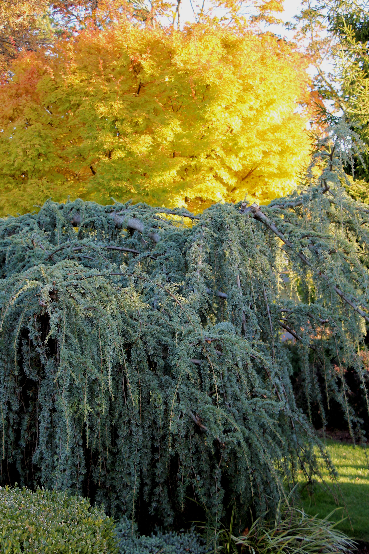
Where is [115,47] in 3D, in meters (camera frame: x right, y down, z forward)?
(-1.13, -3.73, 8.49)

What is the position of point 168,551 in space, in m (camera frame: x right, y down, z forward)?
(-0.07, 1.32, 2.59)

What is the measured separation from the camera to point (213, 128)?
330 inches

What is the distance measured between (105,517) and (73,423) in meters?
0.44

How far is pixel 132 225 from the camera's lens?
3.68 metres

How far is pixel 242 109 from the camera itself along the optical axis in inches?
333

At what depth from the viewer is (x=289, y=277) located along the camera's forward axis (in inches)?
141

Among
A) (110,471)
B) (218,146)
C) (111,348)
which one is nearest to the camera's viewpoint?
(111,348)

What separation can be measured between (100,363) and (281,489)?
3.47 feet

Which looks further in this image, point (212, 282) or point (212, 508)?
point (212, 282)

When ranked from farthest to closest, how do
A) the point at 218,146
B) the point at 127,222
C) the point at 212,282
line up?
the point at 218,146, the point at 127,222, the point at 212,282

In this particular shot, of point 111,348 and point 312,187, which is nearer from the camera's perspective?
point 111,348

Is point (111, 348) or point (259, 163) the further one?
point (259, 163)

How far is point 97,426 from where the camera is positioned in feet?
8.07

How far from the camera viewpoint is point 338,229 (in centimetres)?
340

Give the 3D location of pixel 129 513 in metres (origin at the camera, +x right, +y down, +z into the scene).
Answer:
(-0.28, 1.19, 2.70)

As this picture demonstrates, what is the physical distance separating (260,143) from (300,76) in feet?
11.3

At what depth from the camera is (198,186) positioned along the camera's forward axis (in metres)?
8.05

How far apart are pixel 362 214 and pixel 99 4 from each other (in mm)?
9835

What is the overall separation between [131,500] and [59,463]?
49 cm

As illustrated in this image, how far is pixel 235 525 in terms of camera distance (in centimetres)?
299

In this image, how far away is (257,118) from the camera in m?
8.86

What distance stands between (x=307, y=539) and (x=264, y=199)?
7.24 m
